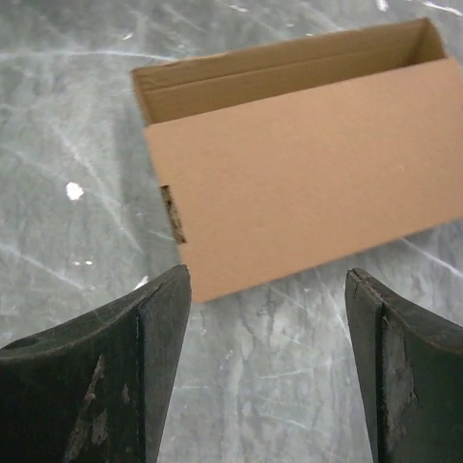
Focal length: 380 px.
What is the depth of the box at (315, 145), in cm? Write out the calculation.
True size ≈ 12.4 cm
Opposite edges: (284, 43), (348, 254)
Apparent size = sqrt((348 - 284)^2 + (254 - 43)^2) = 220 px
Depth = focal length * true size / apparent size = 380 * 12.4 / 220 = 21.4 cm
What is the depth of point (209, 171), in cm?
19.0
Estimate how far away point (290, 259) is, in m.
0.195
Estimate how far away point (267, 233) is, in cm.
19.4
